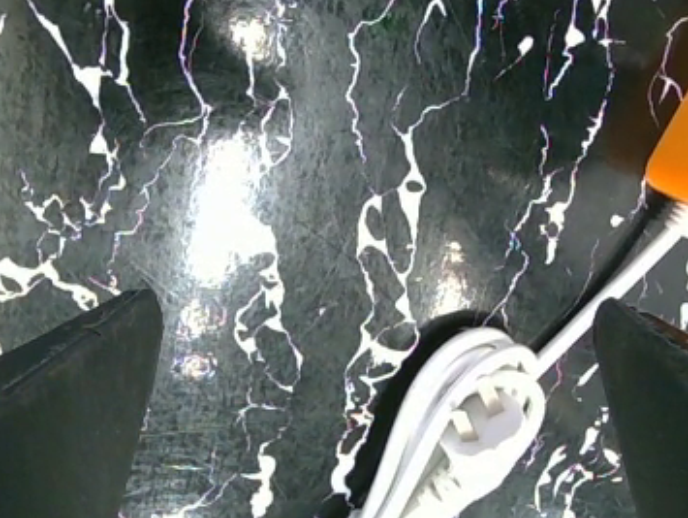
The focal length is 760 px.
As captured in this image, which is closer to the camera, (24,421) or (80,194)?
(24,421)

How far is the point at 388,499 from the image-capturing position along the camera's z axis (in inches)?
12.02

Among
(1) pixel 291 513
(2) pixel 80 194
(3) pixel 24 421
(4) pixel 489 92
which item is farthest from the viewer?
(1) pixel 291 513

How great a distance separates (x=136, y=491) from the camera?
0.288 m

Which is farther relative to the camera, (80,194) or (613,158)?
(613,158)

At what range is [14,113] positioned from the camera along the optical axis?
0.740 feet

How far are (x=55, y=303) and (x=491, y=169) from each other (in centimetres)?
16.1

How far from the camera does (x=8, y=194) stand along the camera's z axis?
0.768ft

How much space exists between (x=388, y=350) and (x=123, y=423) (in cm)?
17.8

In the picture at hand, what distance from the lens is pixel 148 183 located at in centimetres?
24.6

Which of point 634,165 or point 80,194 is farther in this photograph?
point 634,165

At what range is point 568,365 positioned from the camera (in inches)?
13.25

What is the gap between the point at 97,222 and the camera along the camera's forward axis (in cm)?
24.6

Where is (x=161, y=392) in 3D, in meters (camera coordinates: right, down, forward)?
(-0.064, 0.047, 0.276)

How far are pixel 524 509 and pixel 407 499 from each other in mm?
85

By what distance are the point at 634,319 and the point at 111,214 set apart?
0.173 metres

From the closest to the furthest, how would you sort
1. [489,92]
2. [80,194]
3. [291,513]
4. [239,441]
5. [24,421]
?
[24,421], [80,194], [489,92], [239,441], [291,513]

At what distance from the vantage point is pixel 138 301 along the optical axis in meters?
0.139

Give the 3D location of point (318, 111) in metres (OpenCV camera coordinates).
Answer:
(-0.008, -0.050, 0.255)

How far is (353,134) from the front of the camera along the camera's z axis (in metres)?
0.262

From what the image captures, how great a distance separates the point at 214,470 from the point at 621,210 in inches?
7.70

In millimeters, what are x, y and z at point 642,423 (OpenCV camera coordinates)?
(49, 27, 123)

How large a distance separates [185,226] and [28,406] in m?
0.162
